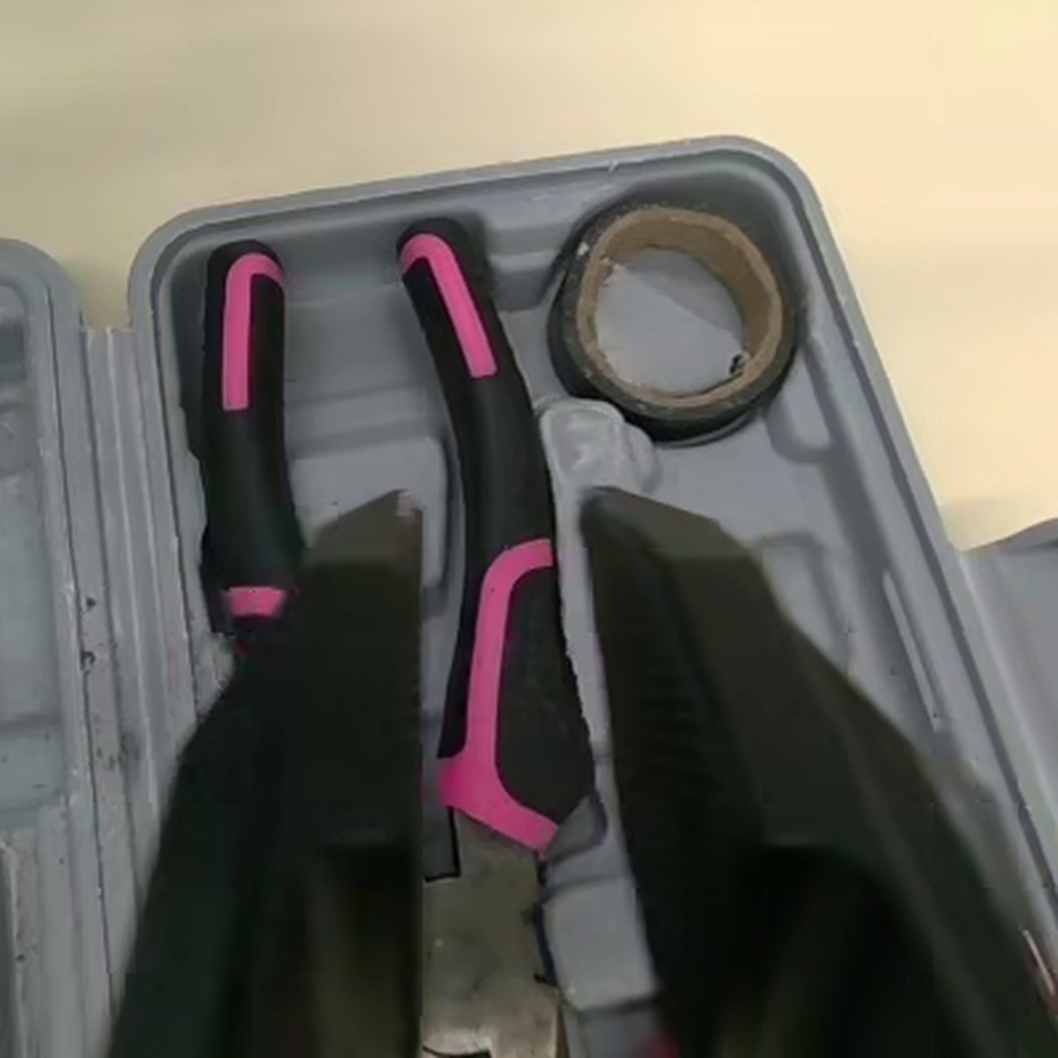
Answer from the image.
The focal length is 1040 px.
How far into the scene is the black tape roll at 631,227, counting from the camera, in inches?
7.2 in
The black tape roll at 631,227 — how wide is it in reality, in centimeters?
4.1 cm
